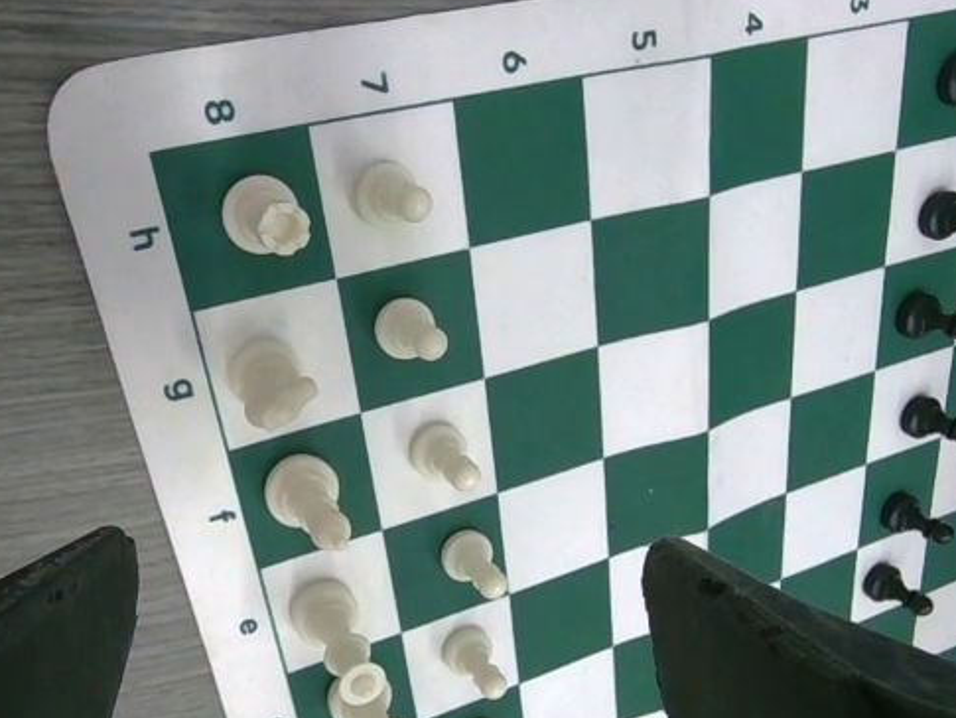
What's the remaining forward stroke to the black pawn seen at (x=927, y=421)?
12.3 centimeters.
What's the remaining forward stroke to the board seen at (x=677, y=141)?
13.3 centimeters.
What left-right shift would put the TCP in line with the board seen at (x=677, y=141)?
7.8 centimeters to the right.
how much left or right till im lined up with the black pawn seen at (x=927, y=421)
19.4 centimeters to the right.
